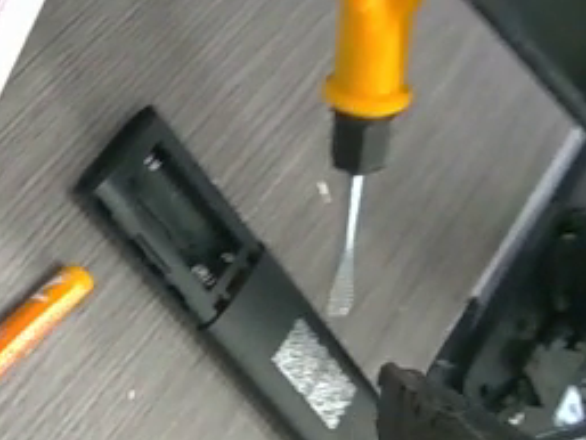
What's the z-distance of pixel [96, 286] from the camera?
Answer: About 267 mm
Okay, how far behind pixel [395, 422] does pixel [185, 354] sit?
Answer: About 153 mm
depth check: pixel [541, 267] beyond pixel [470, 411]?
Answer: Yes
From where this photo was taken, how far away is pixel [185, 331]?
Answer: About 291 mm
What depth does the camera see pixel [272, 33] at?
Answer: About 324 mm
How far is pixel [395, 422] to pixel [470, 411]?
Answer: About 22 mm
